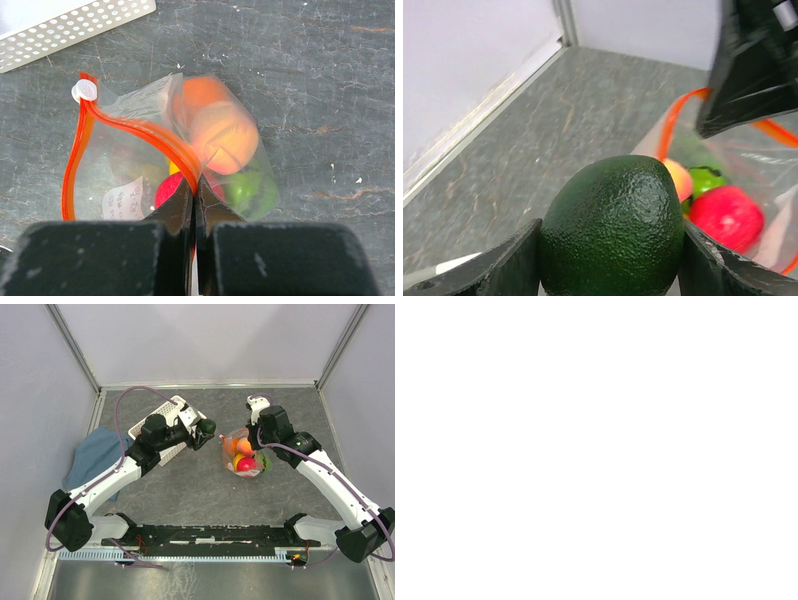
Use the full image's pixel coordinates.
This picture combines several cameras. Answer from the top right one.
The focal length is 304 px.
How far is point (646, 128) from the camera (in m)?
0.579
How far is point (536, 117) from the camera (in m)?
0.630
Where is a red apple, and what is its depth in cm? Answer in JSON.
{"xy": [726, 217], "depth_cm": 31.7}
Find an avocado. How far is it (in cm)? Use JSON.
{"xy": [613, 245], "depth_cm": 10.6}
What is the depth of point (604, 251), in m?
0.106
